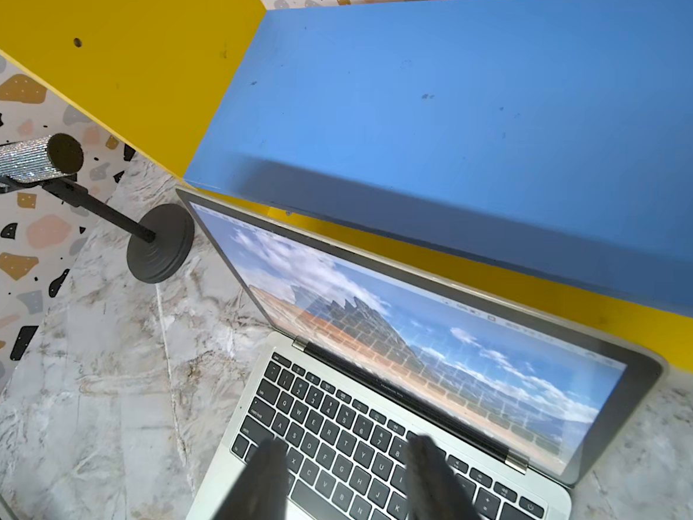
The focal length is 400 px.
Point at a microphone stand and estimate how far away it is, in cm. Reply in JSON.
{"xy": [161, 239], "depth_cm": 55.9}
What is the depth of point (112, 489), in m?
0.460
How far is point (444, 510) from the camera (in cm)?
7.1
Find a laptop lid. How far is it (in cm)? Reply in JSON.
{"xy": [526, 376], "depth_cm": 20.3}
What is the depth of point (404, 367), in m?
0.297
